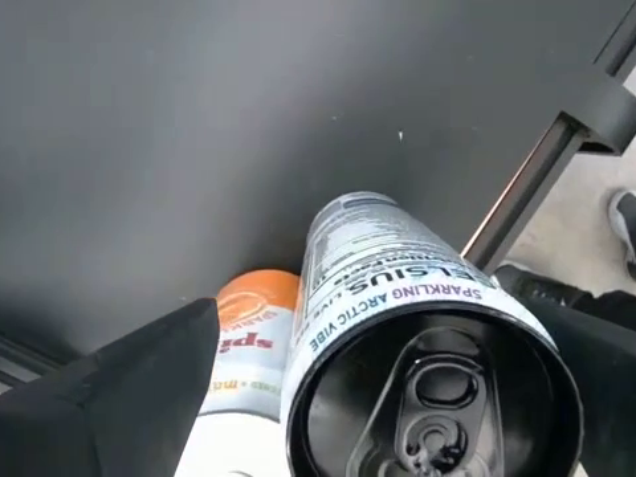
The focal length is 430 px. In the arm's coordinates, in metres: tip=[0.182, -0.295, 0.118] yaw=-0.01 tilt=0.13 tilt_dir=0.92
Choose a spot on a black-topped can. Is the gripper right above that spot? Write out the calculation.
Black-topped can: pixel (431, 378)
Spot straight below the gripper: (366, 318)
Gap right in the image: about 0.006 m
Gap up in the image: about 0.004 m
Image right, in the arm's axes = (cos(yaw), sin(yaw)) = (cos(-0.01), sin(-0.01)) = (1.000, -0.010)
Image up, in the arm's axes = (-sin(yaw), cos(yaw)) = (0.010, 1.000)
Move = gap right * image right + gap up * image up = 0.006 * (1.000, -0.010) + 0.004 * (0.010, 1.000) = (0.006, 0.004) m
Target = tip + move = (0.182, -0.295) + (0.006, 0.004) = (0.188, -0.291) m
Length of the move = sqrt(0.006^2 + 0.004^2) = 0.007 m
Lined up (within 0.02 m)? 0.007 < 0.02, so yes
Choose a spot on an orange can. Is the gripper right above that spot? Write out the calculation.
Orange can: pixel (252, 337)
Spot straight below the gripper: (366, 318)
Gap right in the image: about -0.033 m
Gap up in the image: about -0.020 m
Image right, in the arm's axes = (cos(yaw), sin(yaw)) = (cos(-0.01), sin(-0.01)) = (1.000, -0.010)
Image up, in the arm's axes = (-sin(yaw), cos(yaw)) = (0.010, 1.000)
Move = gap right * image right + gap up * image up = -0.033 * (1.000, -0.010) + (-0.020) * (0.010, 1.000) = (-0.033, -0.020) m
Target = tip + move = (0.182, -0.295) + (-0.033, -0.020) = (0.149, -0.315) m
Length of the move = sqrt((-0.033)^2 + (-0.020)^2) = 0.039 m
Lined up (within 0.02 m)? 0.039 >= 0.02, so no
